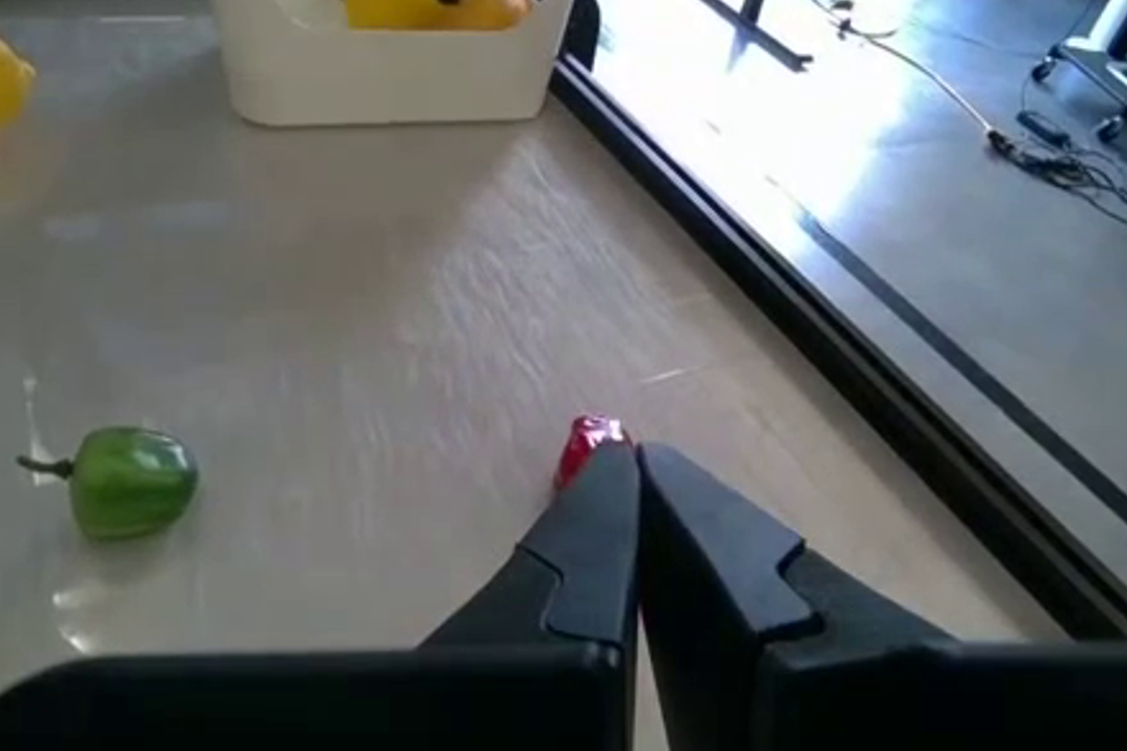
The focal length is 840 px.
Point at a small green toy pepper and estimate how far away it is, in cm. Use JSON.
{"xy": [134, 475], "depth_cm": 24.4}
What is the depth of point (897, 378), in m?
0.356
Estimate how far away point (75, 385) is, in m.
0.295
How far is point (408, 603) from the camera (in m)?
0.256
